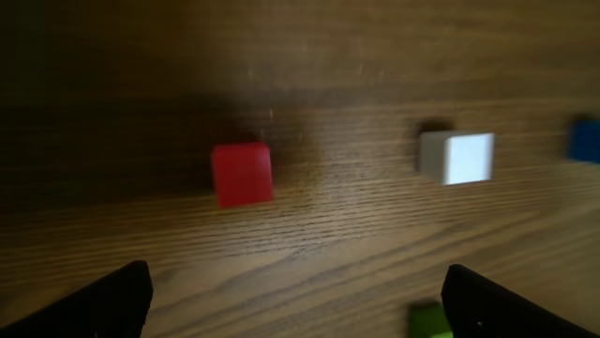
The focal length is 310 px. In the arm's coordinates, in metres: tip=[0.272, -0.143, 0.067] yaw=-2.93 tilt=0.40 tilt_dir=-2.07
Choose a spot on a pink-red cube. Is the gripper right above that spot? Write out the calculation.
Pink-red cube: at (242, 175)
Spot straight below the gripper: (265, 209)
Offset right in the image ≈ -0.014 m
Offset up in the image ≈ 0.026 m
Image right, in the arm's axes = (cos(yaw), sin(yaw)) = (cos(-2.93), sin(-2.93)) = (-0.978, -0.210)
Image up, in the arm's axes = (-sin(yaw), cos(yaw)) = (0.210, -0.978)
Move = offset right × image right + offset up × image up = -0.014 × (-0.978, -0.210) + 0.026 × (0.210, -0.978) = (0.019, -0.022) m
Target = tip + move = (0.272, -0.143) + (0.019, -0.022) = (0.291, -0.165) m
Distance to move = √(0.019² + (-0.022)²) = 0.029 m
Lined up (within 0.02 m)? 0.029 ≥ 0.02, so no
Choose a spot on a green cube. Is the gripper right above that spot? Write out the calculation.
Green cube: at (429, 321)
Spot straight below the gripper: (265, 209)
Offset right in the image ≈ 0.107 m
Offset up in the image ≈ -0.080 m
Image right, in the arm's axes = (cos(yaw), sin(yaw)) = (cos(-2.93), sin(-2.93)) = (-0.978, -0.210)
Image up, in the arm's axes = (-sin(yaw), cos(yaw)) = (0.210, -0.978)
Move = offset right × image right + offset up × image up = 0.107 × (-0.978, -0.210) + (-0.080) × (0.210, -0.978) = (-0.121, 0.056) m
Target = tip + move = (0.272, -0.143) + (-0.121, 0.056) = (0.151, -0.087) m
Distance to move = √((-0.121)² + 0.056²) = 0.133 m
Lined up (within 0.02 m)? 0.133 ≥ 0.02, so no
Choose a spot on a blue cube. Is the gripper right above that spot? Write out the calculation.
Blue cube: at (586, 140)
Spot straight below the gripper: (265, 209)
Offset right in the image ≈ 0.211 m
Offset up in the image ≈ 0.039 m
Image right, in the arm's axes = (cos(yaw), sin(yaw)) = (cos(-2.93), sin(-2.93)) = (-0.978, -0.210)
Image up, in the arm's axes = (-sin(yaw), cos(yaw)) = (0.210, -0.978)
Move = offset right × image right + offset up × image up = 0.211 × (-0.978, -0.210) + 0.039 × (0.210, -0.978) = (-0.198, -0.082) m
Target = tip + move = (0.272, -0.143) + (-0.198, -0.082) = (0.074, -0.225) m
Distance to move = √((-0.198)² + (-0.082)²) = 0.214 m
Lined up (within 0.02 m)? 0.214 ≥ 0.02, so no
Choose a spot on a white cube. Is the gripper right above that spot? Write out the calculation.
White cube: at (457, 157)
Spot straight below the gripper: (265, 209)
Offset right in the image ≈ 0.099 m
Offset up in the image ≈ 0.032 m
Image right, in the arm's axes = (cos(yaw), sin(yaw)) = (cos(-2.93), sin(-2.93)) = (-0.978, -0.210)
Image up, in the arm's axes = (-sin(yaw), cos(yaw)) = (0.210, -0.978)
Move = offset right × image right + offset up × image up = 0.099 × (-0.978, -0.210) + 0.032 × (0.210, -0.978) = (-0.090, -0.052) m
Target = tip + move = (0.272, -0.143) + (-0.090, -0.052) = (0.182, -0.195) m
Distance to move = √((-0.090)² + (-0.052)²) = 0.104 m
Lined up (within 0.02 m)? 0.104 ≥ 0.02, so no
